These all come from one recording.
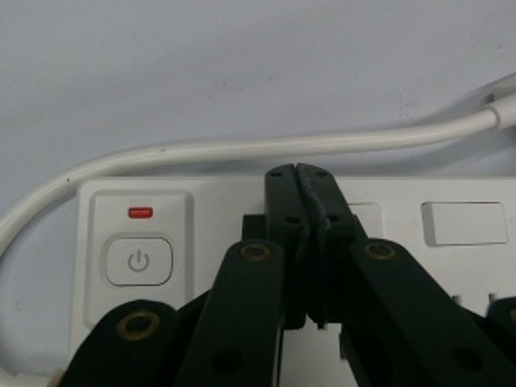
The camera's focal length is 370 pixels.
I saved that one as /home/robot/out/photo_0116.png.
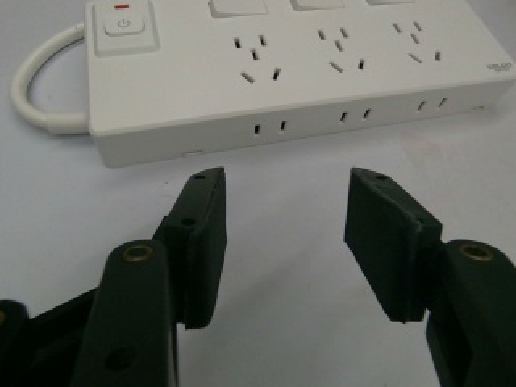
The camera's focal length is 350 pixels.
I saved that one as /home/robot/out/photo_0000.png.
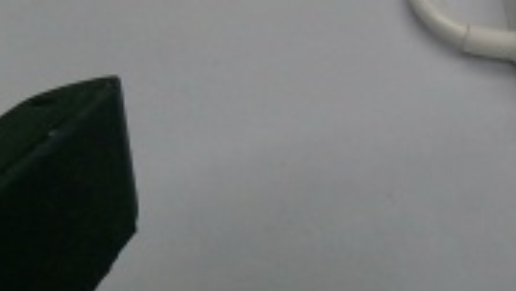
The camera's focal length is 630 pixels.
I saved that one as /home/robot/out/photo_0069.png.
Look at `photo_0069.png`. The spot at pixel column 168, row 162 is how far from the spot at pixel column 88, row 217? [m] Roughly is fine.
0.11 m
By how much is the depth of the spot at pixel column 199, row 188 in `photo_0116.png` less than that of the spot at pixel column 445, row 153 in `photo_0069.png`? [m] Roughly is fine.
0.08 m
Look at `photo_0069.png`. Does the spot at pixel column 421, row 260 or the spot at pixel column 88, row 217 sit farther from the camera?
the spot at pixel column 421, row 260
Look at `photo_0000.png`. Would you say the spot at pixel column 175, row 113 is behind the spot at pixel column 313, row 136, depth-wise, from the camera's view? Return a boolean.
false
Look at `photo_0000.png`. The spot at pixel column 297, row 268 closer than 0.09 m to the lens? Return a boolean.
false
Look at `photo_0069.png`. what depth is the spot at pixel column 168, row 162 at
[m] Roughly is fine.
0.20 m
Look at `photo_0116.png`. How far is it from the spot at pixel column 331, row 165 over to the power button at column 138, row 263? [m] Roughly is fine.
0.08 m
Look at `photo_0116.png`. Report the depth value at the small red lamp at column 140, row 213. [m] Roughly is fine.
0.10 m
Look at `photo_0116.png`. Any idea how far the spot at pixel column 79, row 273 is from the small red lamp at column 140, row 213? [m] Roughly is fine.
0.02 m
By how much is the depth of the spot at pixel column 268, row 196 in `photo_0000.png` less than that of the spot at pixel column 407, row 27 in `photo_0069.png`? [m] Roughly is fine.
0.06 m
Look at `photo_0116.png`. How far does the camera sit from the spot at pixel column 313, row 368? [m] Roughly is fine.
0.10 m
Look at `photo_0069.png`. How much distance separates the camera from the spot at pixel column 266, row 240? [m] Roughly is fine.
0.18 m
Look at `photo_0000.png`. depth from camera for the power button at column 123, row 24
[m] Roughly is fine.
0.17 m
